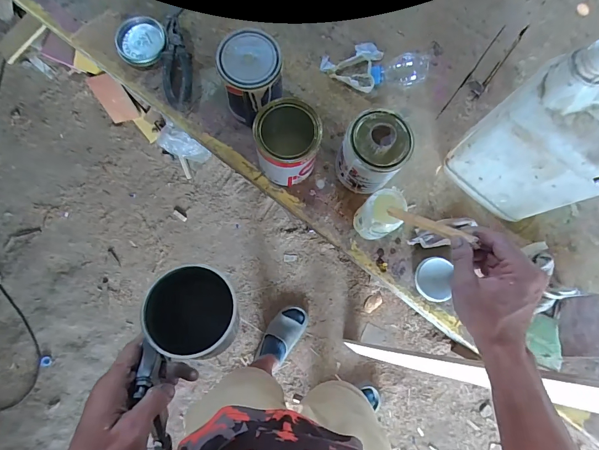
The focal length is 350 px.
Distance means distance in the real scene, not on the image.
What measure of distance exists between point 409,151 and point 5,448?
1795mm

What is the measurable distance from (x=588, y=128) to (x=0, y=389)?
1.92 m

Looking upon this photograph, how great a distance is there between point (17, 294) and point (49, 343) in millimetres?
253

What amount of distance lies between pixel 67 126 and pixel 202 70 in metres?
1.15

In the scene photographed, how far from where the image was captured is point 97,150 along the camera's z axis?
1.52 meters

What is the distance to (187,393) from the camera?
1344 mm

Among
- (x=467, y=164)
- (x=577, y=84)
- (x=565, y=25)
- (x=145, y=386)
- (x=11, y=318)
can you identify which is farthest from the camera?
(x=11, y=318)

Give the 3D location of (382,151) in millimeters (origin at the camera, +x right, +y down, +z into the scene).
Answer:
(132, -117, 552)

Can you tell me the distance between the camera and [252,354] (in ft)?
4.62

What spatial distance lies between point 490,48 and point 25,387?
1.92 m

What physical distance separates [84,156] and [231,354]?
105.3cm

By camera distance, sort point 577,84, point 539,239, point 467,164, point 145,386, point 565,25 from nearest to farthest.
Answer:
point 145,386, point 577,84, point 467,164, point 539,239, point 565,25

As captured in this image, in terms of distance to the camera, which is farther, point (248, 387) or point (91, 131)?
point (91, 131)

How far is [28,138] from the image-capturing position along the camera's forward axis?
1.49 meters

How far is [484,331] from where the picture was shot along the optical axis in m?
0.38

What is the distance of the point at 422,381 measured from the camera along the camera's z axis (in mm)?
1374

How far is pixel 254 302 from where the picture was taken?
1.45m

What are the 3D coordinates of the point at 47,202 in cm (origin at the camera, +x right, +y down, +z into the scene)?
(-108.6, -9.8, 149.9)

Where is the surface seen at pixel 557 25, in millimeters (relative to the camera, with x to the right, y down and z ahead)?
(563, -436, 763)

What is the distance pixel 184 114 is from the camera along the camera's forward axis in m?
0.68

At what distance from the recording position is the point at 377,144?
0.55 metres

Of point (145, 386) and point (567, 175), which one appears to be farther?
point (567, 175)

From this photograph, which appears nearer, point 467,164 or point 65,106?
point 467,164
